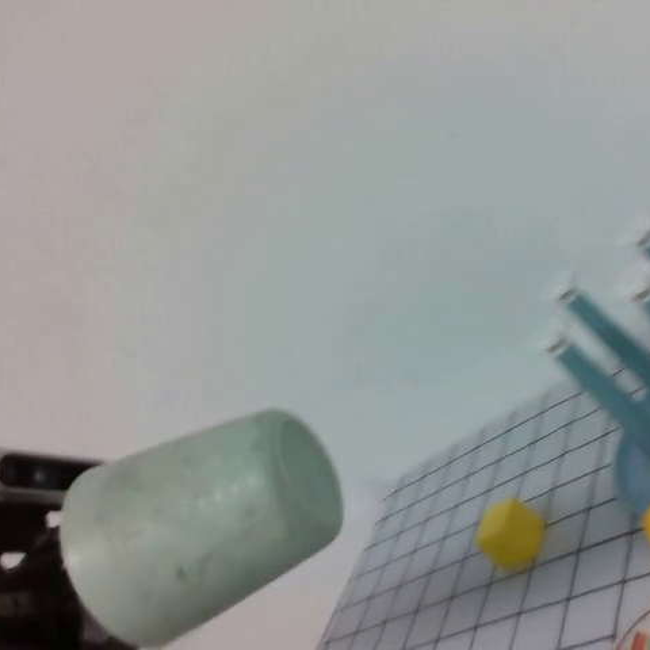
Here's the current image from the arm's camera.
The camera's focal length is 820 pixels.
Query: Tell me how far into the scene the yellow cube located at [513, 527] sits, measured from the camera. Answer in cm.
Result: 56.7
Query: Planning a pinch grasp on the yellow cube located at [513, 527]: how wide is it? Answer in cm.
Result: 4.4
